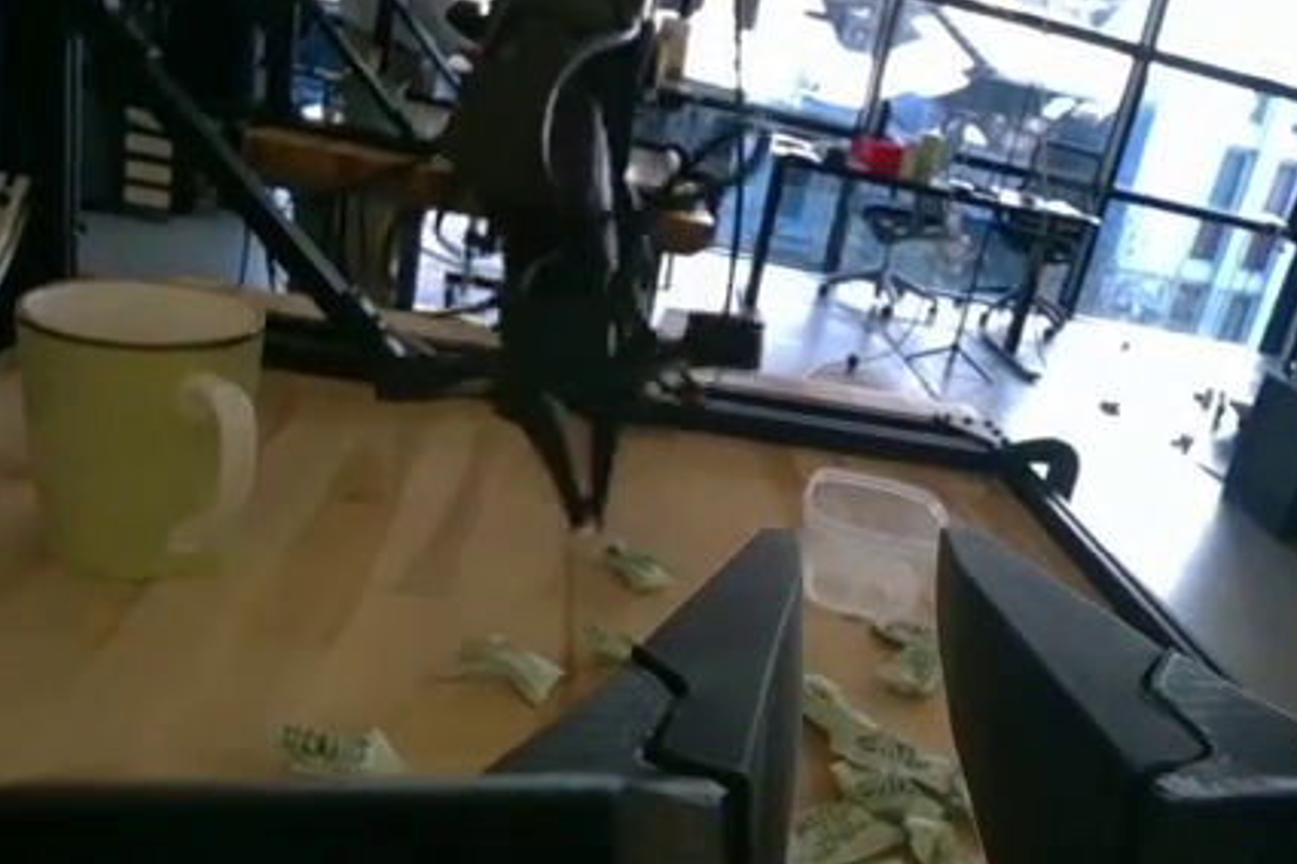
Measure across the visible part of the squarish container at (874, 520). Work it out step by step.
Real size ~ 8.5 cm
Edge pixels: (854, 616), (881, 481)
Size in the image = sqrt((881 - 854)**2 + (616 - 481)**2) = 138 px
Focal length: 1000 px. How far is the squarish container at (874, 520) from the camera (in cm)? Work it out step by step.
Distance = focal length * real size / size in the image = 1000 * 8.5 / 138 = 61.6 cm
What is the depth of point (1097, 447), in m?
4.085
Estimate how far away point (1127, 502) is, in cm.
353.1
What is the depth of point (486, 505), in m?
0.589
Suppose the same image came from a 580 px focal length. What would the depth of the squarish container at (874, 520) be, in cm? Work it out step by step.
Distance = focal length * real size / size in the image = 580 * 8.5 / 138 = 35.7 cm
